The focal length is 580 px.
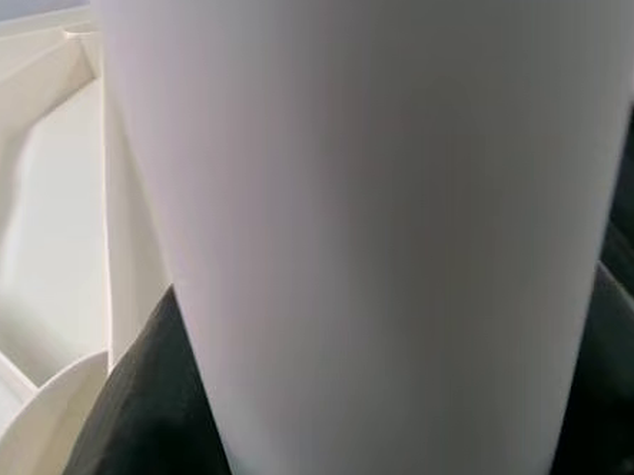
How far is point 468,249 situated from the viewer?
2.18 inches

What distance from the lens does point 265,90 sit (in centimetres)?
4.8

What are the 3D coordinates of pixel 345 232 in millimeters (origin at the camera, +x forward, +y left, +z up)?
(55, -3, 1)

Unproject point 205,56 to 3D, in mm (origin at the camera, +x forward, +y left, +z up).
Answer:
(48, 9, 15)

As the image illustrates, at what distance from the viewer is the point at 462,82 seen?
0.05 m

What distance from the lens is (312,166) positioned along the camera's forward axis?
0.05 metres

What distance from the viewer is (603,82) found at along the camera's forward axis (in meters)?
0.05

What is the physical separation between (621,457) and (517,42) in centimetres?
4.3

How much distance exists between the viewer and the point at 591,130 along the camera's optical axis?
0.168 ft

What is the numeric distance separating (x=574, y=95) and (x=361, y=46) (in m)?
0.02

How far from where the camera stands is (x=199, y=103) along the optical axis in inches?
1.99

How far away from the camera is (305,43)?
0.149ft

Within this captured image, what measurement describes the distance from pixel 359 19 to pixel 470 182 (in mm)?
18
